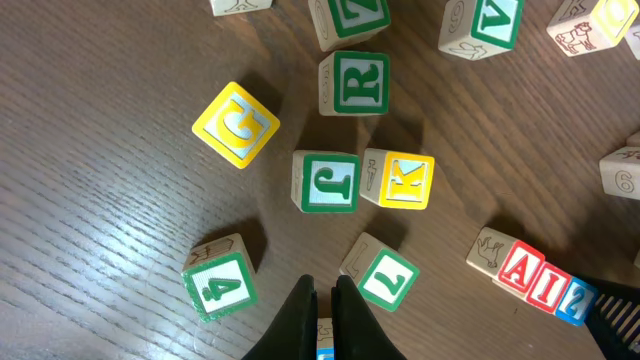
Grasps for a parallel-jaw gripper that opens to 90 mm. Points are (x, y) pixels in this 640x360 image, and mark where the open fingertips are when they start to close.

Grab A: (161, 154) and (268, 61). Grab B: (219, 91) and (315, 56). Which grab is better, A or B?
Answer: A

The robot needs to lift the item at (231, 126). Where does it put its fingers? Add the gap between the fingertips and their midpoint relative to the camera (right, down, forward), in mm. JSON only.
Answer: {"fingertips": [[195, 91], [276, 158]], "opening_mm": 53, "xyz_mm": [-45, -28, 171]}

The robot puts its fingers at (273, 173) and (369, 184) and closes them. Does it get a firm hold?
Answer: No

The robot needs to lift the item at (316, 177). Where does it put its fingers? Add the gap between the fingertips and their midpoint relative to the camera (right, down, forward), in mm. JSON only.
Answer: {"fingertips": [[317, 223], [323, 130]], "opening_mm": 53, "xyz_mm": [-1, -2, 187]}

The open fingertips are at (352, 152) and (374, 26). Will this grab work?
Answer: No

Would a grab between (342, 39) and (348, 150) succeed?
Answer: No

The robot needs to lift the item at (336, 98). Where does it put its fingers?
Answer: [[295, 85], [395, 91]]

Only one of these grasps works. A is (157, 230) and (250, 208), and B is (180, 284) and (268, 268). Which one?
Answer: B

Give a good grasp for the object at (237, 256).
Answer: [[175, 285], [268, 251]]

